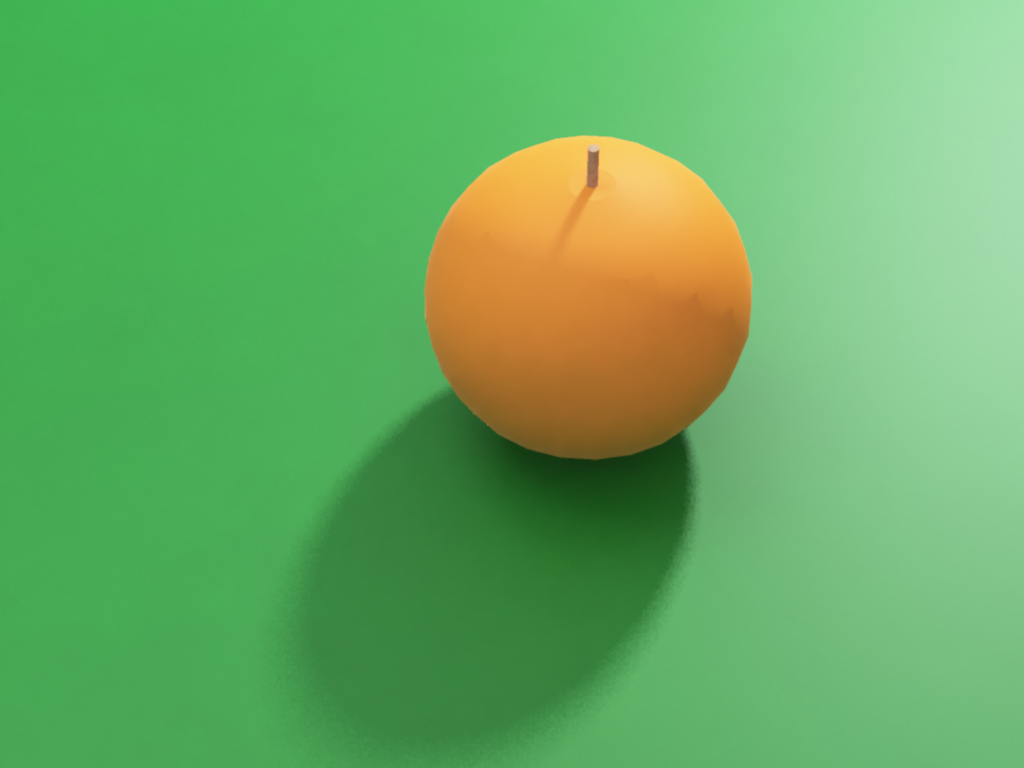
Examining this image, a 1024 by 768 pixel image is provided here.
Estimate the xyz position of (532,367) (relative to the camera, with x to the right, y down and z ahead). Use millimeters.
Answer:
(4, -4, 625)

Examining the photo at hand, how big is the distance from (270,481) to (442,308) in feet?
0.194

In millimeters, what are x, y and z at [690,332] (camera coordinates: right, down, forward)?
(38, -11, 626)

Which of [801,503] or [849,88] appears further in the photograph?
[849,88]

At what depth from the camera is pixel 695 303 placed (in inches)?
24.65

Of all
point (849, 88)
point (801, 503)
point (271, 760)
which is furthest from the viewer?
point (849, 88)

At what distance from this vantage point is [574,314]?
61.9 cm

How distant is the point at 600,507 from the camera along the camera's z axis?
65.6cm

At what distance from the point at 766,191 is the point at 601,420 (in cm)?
12.3

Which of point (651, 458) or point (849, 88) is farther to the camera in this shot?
point (849, 88)

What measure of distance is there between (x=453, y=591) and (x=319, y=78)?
0.179 metres

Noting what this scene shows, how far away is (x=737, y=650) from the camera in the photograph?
0.627 m

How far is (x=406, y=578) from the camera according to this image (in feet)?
2.101

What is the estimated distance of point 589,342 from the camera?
24.41 inches

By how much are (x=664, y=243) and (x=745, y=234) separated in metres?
0.098

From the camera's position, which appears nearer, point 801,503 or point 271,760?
point 271,760

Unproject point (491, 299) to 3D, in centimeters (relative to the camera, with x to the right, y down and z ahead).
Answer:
(-0.4, -1.8, 62.5)

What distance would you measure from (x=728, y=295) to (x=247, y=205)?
147 millimetres

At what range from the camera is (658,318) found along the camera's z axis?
2.040ft

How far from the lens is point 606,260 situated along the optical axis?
62.0cm

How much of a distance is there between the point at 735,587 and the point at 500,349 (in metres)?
0.074

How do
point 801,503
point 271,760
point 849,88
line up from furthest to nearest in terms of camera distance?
1. point 849,88
2. point 801,503
3. point 271,760

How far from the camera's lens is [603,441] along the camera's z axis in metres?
0.637
